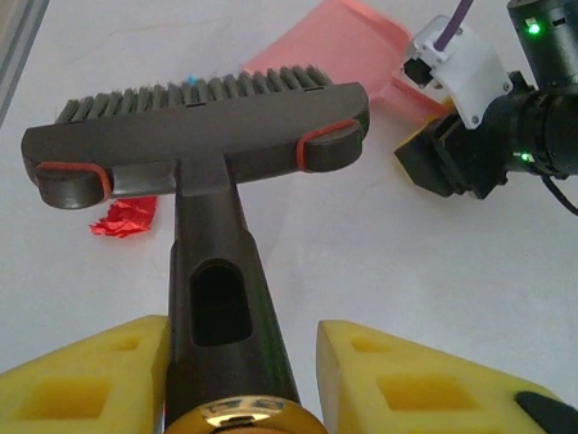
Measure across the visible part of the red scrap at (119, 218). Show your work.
True span ≈ 5.1 cm
Opposite edges: (97, 221), (155, 215)
Span in pixels = sqrt((155 - 97)^2 + (221 - 215)^2) = 58 px
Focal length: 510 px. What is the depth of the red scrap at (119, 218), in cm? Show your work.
Depth = focal length * true span / span in pixels = 510 * 5.1 / 58 = 44.8 cm
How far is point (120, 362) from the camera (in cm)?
7.4
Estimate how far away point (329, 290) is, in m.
0.42
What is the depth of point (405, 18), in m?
0.53
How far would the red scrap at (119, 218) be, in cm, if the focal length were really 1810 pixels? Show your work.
Depth = focal length * true span / span in pixels = 1810 * 5.1 / 58 = 159.2 cm
